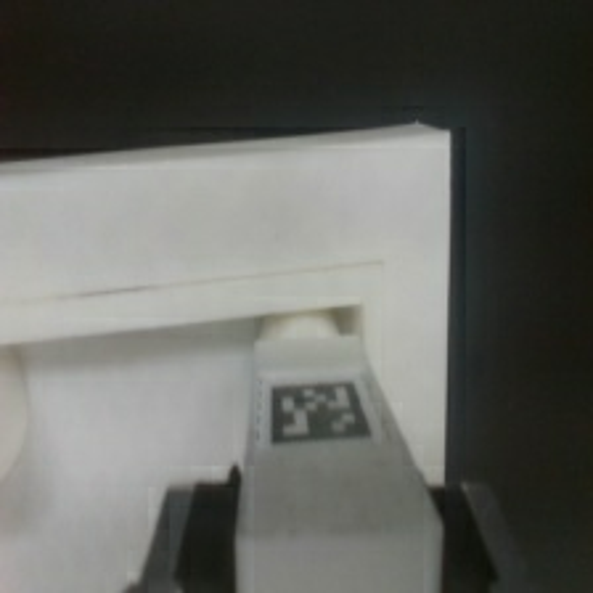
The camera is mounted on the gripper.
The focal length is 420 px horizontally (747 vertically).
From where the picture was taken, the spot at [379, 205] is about 12.3 centimeters away.
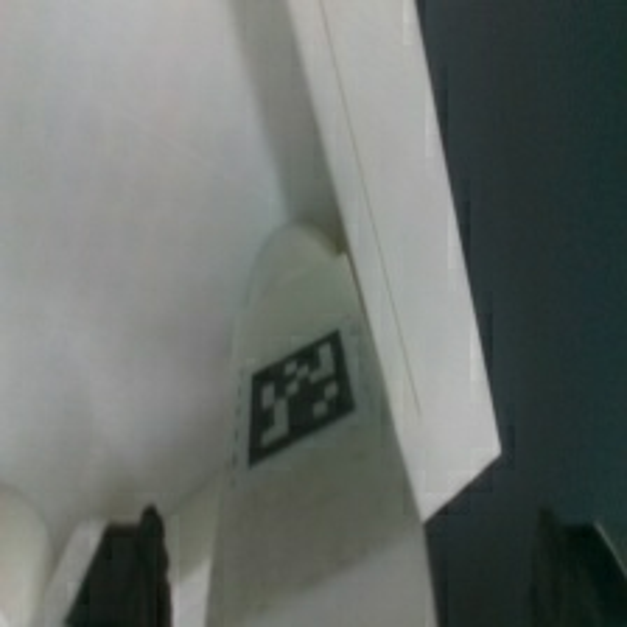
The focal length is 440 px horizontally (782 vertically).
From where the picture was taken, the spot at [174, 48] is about 12.6 centimeters away.
